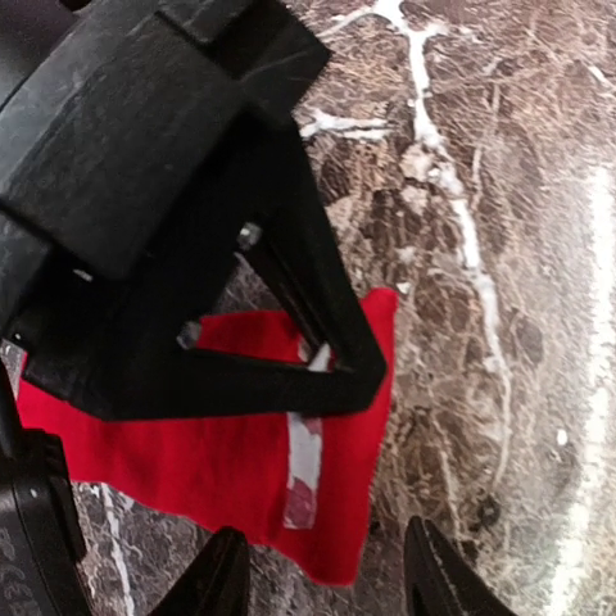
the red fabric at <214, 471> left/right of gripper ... Left
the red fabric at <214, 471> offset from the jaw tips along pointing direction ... 48 mm
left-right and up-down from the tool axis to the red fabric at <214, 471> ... Left: 38 mm / down: 27 mm
